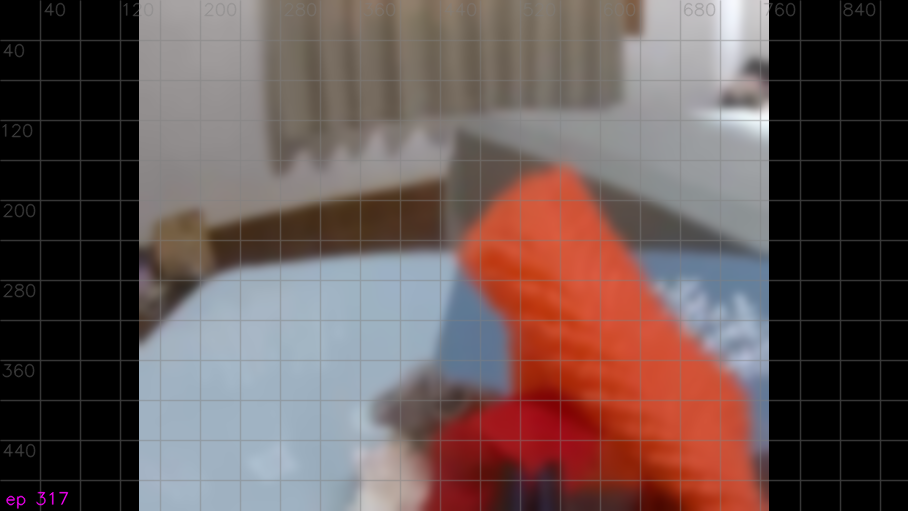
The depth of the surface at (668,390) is 161 mm.
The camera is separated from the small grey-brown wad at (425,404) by 215 mm.
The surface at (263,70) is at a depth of 1866 mm.
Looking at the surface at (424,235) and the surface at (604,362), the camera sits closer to the surface at (604,362).
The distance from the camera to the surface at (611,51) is 2225 mm.
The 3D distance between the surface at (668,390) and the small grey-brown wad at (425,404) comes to 100 mm.
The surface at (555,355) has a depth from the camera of 143 mm.
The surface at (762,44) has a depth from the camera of 2598 mm.
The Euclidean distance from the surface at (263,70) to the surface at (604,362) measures 2030 mm.
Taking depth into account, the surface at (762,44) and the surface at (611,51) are 1187 mm apart.
